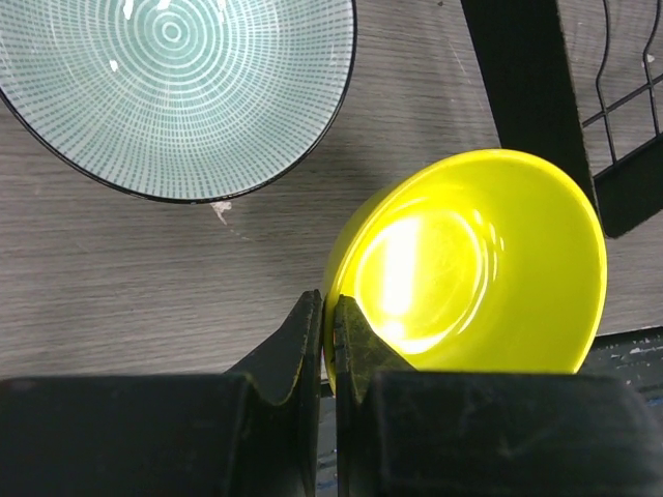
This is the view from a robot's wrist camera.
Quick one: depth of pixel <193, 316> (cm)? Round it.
Maybe 22 centimetres.
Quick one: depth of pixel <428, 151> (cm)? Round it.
Maybe 24 centimetres.
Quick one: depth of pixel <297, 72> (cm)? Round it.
Maybe 16 centimetres.
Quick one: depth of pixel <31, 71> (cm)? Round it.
Maybe 13 centimetres.
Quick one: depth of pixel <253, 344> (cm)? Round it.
Maybe 23 centimetres.
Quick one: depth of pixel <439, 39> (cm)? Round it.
Maybe 23 centimetres.
